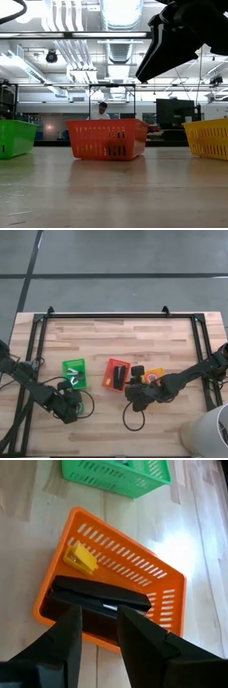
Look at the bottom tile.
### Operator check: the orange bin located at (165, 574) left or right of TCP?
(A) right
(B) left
A

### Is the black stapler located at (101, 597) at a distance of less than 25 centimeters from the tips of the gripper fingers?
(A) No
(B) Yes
B

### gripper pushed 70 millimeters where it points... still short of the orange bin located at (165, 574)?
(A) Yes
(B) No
A

